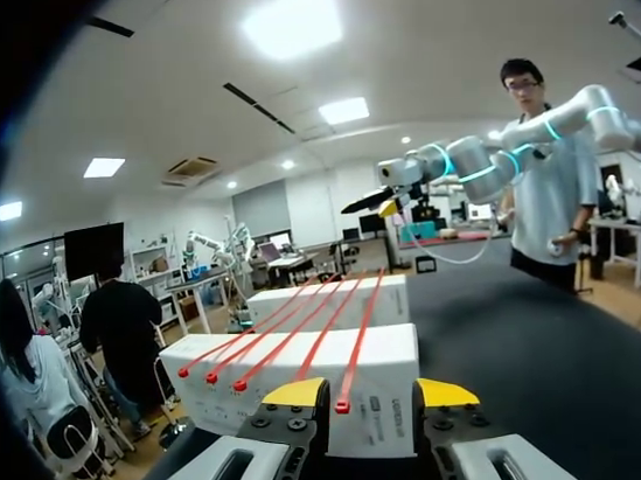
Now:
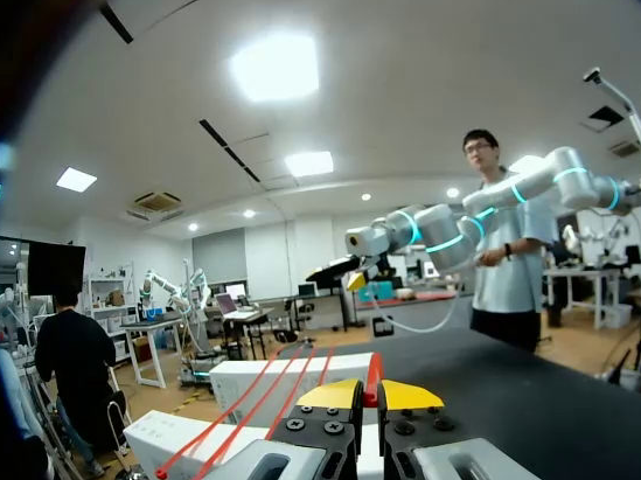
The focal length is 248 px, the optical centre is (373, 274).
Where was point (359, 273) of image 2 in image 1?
[390, 201]
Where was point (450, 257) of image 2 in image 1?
[483, 188]
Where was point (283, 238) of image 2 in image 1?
[324, 186]
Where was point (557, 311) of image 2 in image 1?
[599, 263]
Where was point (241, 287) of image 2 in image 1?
[285, 237]
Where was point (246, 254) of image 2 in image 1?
[289, 204]
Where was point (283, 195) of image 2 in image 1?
[320, 143]
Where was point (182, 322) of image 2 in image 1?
[227, 276]
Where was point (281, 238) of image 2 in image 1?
[323, 186]
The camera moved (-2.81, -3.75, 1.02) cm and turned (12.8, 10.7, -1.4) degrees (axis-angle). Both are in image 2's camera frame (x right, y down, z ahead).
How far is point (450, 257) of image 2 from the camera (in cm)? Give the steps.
In image 1: (483, 188)
Lens distortion: too large to triangulate
Depth ≈ 58.7 cm
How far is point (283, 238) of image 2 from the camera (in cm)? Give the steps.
In image 1: (324, 186)
Lens distortion: small
Without the rotation = (324, 186) rotated by (-12.8, -10.7, 1.4) degrees = (279, 240)
Shift in x = 279 - 283 = -4 px, too small to triangulate
Depth ≈ 515.2 cm
